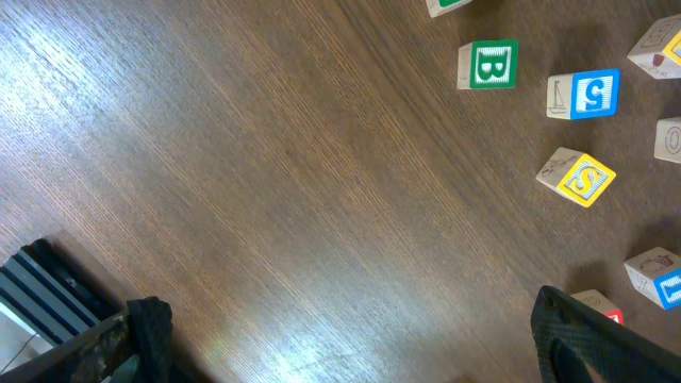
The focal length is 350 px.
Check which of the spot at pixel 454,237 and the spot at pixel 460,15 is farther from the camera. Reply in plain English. the spot at pixel 454,237
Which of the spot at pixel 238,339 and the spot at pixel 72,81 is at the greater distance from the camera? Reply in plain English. The spot at pixel 238,339, I'd say.
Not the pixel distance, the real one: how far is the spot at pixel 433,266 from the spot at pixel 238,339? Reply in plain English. Around 19.8 centimetres.
